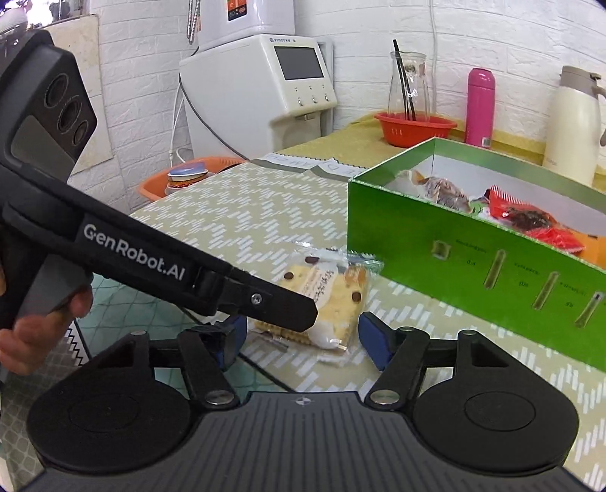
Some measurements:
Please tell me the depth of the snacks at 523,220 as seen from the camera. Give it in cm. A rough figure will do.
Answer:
16 centimeters
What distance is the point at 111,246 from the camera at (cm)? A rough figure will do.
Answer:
7 centimeters
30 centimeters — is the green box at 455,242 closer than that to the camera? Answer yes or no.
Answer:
yes
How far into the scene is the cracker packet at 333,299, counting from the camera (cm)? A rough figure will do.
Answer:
16 centimeters
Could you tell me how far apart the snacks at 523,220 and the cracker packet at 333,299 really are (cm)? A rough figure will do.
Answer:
15 centimeters
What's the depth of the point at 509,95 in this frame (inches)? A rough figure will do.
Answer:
18 inches
